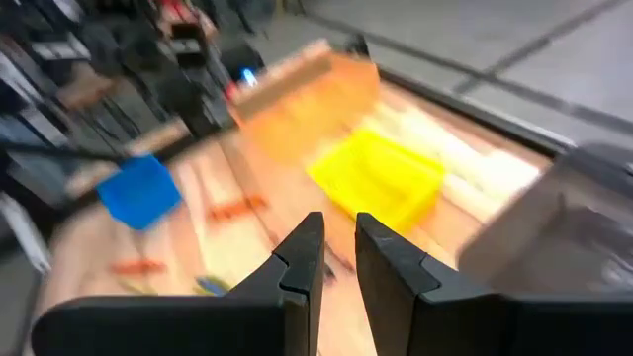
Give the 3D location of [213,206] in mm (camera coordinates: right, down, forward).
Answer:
(-160, 46, 512)

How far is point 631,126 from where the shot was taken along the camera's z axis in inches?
53.42

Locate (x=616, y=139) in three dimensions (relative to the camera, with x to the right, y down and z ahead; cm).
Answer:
(126.5, -15.4, 133.3)

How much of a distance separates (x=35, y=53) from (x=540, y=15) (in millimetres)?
2784

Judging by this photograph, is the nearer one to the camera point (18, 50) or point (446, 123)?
point (18, 50)

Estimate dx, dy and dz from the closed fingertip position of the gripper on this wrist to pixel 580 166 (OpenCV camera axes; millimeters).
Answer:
(225, -28, 173)

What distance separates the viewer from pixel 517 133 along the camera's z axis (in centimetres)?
41.1

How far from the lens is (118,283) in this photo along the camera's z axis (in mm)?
458

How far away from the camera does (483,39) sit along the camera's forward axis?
219.6 centimetres

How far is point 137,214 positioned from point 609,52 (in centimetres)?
233.5

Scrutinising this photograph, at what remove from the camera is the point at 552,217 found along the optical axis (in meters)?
0.329

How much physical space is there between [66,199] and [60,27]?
44.9 centimetres

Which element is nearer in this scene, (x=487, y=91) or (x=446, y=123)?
(x=446, y=123)

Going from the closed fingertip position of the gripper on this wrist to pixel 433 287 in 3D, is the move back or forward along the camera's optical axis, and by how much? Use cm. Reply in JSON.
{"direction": "back", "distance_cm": 4.8}

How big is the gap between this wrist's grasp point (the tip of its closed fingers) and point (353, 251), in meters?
0.279

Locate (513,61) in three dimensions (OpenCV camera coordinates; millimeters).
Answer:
(1198, -689, 1912)

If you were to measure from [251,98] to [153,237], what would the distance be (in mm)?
325

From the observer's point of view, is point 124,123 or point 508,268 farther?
point 124,123

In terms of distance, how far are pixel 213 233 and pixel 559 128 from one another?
5.409ft

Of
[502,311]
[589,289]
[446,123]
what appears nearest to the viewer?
[502,311]

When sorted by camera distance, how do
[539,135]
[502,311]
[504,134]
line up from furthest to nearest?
1. [504,134]
2. [539,135]
3. [502,311]

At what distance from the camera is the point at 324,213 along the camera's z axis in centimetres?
43.2

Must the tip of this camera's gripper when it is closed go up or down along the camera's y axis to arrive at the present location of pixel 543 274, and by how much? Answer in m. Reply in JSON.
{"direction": "down", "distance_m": 0.072}

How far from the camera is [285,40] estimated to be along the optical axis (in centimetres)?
334.1

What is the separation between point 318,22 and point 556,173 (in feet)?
11.669

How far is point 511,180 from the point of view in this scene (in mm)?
377

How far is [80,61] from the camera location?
346 mm
